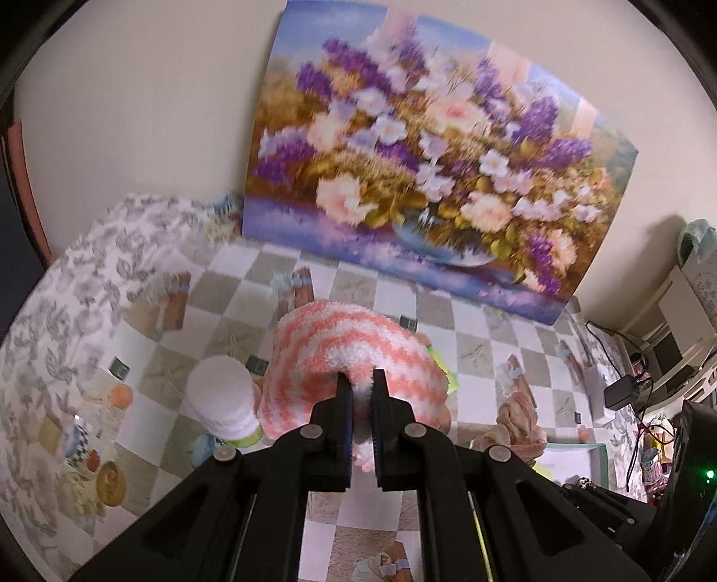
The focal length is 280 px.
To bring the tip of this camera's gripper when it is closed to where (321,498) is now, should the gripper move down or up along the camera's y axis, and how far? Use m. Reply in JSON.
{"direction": "down", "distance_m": 0.148}

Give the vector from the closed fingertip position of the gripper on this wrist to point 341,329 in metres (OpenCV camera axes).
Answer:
(-0.007, -0.024, 0.004)

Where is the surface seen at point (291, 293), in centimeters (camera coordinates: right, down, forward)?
(-8.8, -1.9, 36.2)

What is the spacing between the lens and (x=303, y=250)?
41.5 cm

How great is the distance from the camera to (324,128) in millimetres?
304

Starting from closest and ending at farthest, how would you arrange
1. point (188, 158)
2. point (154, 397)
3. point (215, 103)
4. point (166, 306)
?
point (154, 397)
point (166, 306)
point (215, 103)
point (188, 158)

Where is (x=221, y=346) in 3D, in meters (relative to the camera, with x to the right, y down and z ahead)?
(-0.158, 0.045, 0.291)

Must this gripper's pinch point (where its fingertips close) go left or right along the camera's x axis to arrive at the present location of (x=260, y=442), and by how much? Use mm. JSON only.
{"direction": "left", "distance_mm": 94}

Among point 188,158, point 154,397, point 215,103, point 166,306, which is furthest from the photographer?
point 188,158

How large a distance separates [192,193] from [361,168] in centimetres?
35.7

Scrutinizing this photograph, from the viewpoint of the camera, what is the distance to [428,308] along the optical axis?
0.395 metres

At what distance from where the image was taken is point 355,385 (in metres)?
0.110

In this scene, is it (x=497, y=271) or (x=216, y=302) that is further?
(x=497, y=271)

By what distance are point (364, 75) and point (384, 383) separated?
0.356 meters

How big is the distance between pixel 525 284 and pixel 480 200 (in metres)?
0.172

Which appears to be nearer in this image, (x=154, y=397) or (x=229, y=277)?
(x=154, y=397)

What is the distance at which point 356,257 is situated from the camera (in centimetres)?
41.3

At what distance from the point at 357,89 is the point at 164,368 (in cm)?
41.1

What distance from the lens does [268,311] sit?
13.23 inches

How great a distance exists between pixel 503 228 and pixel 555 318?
0.748 feet

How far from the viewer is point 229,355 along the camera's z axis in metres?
0.287

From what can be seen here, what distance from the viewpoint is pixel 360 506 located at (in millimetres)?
217

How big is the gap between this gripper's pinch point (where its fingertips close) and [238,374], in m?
0.096

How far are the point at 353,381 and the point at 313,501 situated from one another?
0.616 feet

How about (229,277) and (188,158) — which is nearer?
(229,277)

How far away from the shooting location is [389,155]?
1.046 feet

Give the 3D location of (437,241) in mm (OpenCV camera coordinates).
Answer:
(117, -98, 382)
